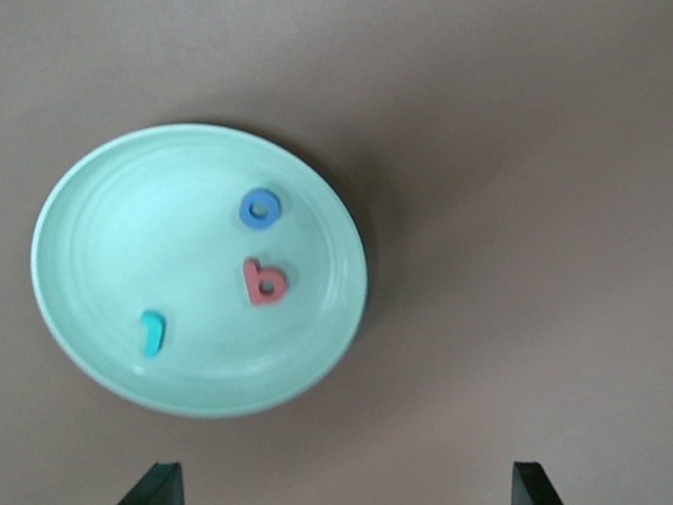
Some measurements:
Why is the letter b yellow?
It isn't yellow; it's red.
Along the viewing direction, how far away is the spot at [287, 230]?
36.0 centimeters
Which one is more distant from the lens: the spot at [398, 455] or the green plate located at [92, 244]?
The spot at [398, 455]
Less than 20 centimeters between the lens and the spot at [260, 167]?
No
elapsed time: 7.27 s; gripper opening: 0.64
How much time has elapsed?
The elapsed time is 7.27 s.
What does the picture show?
A round plate holding three small colourful letter-like pieces sits on a plain brownish-grey surface, with two dark gripper tips at the bottom edge.
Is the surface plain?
Yes, it's plain.
